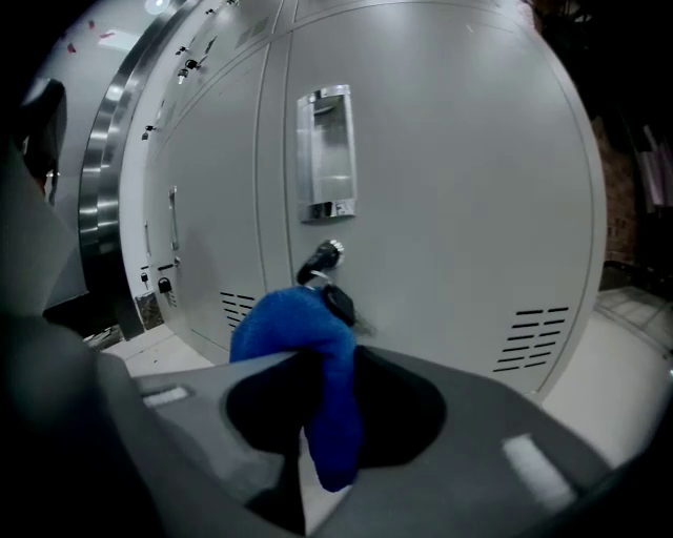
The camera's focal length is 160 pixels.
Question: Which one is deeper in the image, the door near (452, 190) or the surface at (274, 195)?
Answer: the surface at (274, 195)

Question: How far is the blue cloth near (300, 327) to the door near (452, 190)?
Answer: approx. 12.1 cm

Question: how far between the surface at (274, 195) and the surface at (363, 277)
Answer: approx. 9.6 cm

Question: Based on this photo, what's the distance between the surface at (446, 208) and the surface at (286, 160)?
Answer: approx. 12.1 cm

